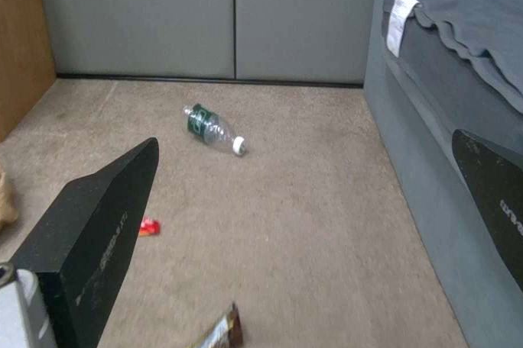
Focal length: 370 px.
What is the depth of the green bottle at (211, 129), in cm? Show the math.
Real span ≈ 18.1 cm
Opposite edges: (183, 111), (245, 152)
Span in pixels = √((245 - 183)² + (152 - 111)²) = 74 px
Depth = focal length · real span / span in pixels = 370 · 18.1 / 74 = 90.5 cm
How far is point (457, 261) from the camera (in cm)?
58.9
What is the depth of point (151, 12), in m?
1.020
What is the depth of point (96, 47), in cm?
107.1
